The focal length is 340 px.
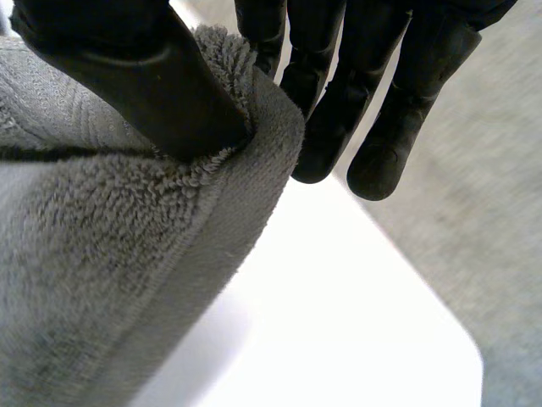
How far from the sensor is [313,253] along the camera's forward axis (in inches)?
20.39

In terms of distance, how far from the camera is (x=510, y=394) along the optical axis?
2.005 feet

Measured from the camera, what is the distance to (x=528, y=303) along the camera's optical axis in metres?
0.56

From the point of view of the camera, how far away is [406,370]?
0.47 metres

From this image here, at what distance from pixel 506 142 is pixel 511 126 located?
0.079 ft

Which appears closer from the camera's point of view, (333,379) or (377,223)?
(333,379)

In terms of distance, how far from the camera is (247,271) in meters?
0.43

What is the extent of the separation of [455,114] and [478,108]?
3.4cm

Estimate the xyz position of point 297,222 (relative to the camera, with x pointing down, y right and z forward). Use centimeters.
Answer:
(3.5, 4.8, 53.8)

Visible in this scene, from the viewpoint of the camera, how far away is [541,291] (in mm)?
549

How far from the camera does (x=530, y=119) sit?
0.51m

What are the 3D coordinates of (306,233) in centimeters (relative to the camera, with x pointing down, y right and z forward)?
(5.3, 6.1, 53.5)

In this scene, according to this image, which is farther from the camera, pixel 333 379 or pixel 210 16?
pixel 210 16

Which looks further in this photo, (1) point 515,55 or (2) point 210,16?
(2) point 210,16

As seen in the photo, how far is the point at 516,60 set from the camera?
500 millimetres

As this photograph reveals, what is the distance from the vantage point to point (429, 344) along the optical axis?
540 mm

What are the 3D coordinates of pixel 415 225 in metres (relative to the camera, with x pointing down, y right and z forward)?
(0.047, 0.283, 0.639)

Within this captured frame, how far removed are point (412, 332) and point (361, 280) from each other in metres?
0.12

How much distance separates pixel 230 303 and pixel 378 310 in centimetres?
25.6

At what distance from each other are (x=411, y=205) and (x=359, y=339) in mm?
291

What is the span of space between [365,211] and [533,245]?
0.28 meters
